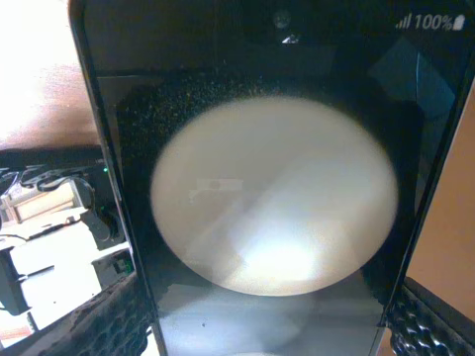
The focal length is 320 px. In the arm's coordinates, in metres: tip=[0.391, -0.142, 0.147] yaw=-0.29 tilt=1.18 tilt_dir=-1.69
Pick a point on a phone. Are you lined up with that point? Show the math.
Phone: pixel (275, 178)
Going straight down, the gripper lands at: (272, 292)
Offset right in the picture ≈ 0.014 m
Offset up in the picture ≈ 0.025 m
Picture right, in the arm's axes = (cos(yaw), sin(yaw)) = (cos(-0.29), sin(-0.29)) = (0.958, -0.286)
Picture up, in the arm's axes = (-sin(yaw), cos(yaw)) = (0.286, 0.958)
Move = offset right × picture right + offset up × picture up = 0.014 × (0.958, -0.286) + 0.025 × (0.286, 0.958) = (0.021, 0.020) m
Target = tip + move = (0.391, -0.142) + (0.021, 0.020) = (0.412, -0.122) m
Distance to move = √(0.021² + 0.020²) = 0.029 m
Lined up (within 0.02 m)? 0.029 ≥ 0.02, so no
